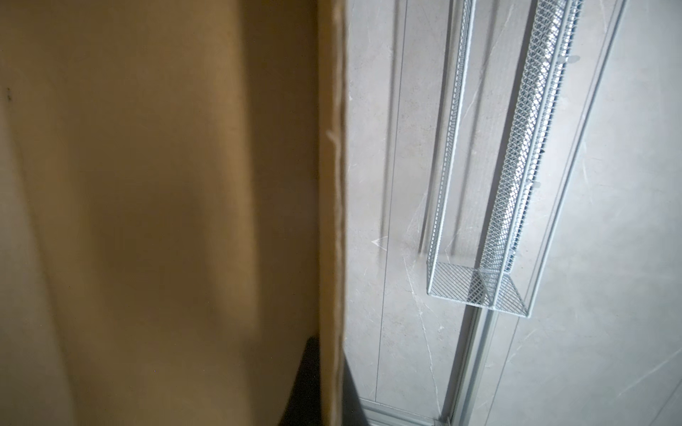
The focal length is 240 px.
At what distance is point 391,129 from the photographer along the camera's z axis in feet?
1.345

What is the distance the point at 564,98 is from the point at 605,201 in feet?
0.532

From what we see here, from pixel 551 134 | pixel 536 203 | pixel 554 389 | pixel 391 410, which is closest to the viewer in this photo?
pixel 551 134

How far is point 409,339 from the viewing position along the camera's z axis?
0.536 meters

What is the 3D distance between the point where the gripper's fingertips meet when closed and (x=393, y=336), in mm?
521

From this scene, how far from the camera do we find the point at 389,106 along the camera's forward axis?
15.75 inches

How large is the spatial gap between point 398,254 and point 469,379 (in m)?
0.296

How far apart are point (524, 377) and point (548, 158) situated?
1.356 feet

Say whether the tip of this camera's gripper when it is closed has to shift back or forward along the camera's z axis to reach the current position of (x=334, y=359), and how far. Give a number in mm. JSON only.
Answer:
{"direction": "back", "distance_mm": 18}

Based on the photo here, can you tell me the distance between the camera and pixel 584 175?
1.172ft

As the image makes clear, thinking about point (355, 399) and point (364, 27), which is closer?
point (355, 399)

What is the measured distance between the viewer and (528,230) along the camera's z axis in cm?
39.6

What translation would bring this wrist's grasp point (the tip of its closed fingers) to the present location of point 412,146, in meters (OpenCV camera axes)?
(0.149, -0.158, 0.315)

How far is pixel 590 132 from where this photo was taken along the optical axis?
13.40 inches

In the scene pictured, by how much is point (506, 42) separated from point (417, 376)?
629 mm

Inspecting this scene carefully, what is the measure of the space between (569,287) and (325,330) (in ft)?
1.794

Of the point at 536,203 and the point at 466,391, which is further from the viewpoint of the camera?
the point at 466,391

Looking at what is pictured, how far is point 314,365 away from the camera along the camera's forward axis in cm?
7.5

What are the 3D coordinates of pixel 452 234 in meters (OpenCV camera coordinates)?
(0.230, 0.036, 0.438)

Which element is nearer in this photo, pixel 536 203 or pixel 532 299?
pixel 532 299

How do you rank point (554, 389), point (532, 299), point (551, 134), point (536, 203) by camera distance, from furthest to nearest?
point (554, 389), point (536, 203), point (551, 134), point (532, 299)

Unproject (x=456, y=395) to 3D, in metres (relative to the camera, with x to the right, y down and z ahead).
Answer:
(0.290, 0.380, 0.532)

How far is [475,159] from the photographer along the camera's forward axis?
39.3 cm

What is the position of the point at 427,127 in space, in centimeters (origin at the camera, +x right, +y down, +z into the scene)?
(16.7, -13.4, 39.5)

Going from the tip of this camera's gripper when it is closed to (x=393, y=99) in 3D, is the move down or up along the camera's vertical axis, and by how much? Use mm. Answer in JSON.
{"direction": "up", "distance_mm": 227}

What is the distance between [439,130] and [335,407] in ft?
1.369

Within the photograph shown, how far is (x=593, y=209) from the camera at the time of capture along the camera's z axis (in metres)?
0.368
